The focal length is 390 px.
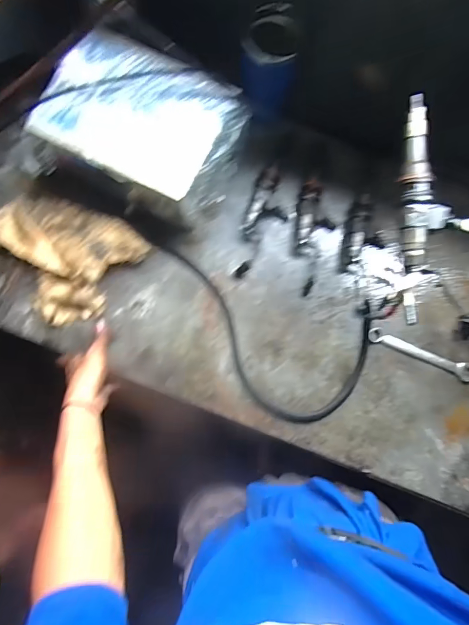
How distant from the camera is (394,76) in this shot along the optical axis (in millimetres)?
554

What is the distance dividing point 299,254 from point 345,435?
29.5 cm

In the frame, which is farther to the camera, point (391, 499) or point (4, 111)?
point (391, 499)

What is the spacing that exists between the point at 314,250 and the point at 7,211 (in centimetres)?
49.2

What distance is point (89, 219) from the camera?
24.55 inches

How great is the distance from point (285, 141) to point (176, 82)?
0.198 meters

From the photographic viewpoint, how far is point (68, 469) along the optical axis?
44.6 cm

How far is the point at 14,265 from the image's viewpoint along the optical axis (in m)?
0.610

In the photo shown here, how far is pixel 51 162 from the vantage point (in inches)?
21.94

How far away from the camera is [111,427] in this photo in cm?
76.4

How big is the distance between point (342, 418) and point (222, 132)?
0.464 m

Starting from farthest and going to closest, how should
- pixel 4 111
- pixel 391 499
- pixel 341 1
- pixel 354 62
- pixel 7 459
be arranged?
pixel 7 459 > pixel 391 499 > pixel 4 111 > pixel 354 62 > pixel 341 1

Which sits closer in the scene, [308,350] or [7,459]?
[308,350]

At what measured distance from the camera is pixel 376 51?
21.19 inches

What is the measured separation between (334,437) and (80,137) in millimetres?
577

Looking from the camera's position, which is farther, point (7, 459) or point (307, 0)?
point (7, 459)

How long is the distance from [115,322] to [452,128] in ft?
1.978

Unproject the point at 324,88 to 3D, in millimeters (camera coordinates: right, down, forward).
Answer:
(138, -344, 595)

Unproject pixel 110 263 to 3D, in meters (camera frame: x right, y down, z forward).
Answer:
(-0.191, -0.076, 0.600)

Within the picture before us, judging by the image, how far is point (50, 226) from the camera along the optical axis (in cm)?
61.2

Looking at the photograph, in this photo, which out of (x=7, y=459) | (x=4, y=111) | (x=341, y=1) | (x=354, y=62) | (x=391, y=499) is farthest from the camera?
(x=7, y=459)

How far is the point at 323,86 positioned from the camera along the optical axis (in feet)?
1.945

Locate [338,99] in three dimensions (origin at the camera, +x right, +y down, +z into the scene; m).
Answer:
(0.160, -0.330, 0.601)
